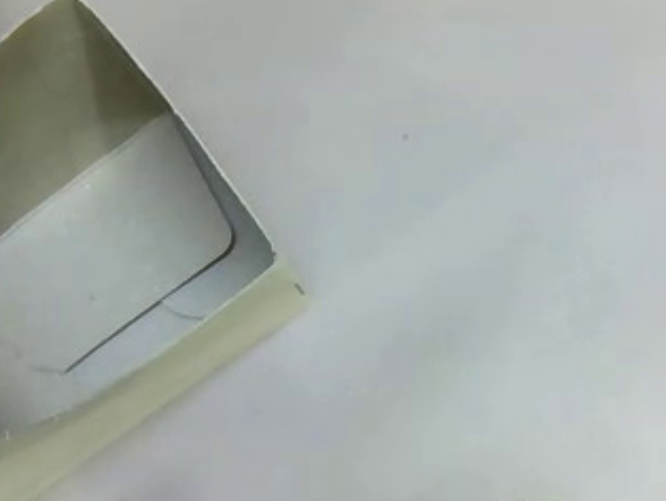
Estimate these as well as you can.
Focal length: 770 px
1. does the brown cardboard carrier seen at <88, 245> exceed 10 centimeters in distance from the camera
Yes
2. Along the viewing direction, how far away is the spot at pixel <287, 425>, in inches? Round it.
Roughly 9 inches
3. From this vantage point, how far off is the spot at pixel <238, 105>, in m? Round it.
Roughly 0.26 meters
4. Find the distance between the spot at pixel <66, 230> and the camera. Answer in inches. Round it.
Roughly 10 inches
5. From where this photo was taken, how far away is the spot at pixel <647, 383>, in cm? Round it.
Roughly 23 centimeters
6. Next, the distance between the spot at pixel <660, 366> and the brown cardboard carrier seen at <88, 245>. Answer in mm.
Roughly 195 millimeters
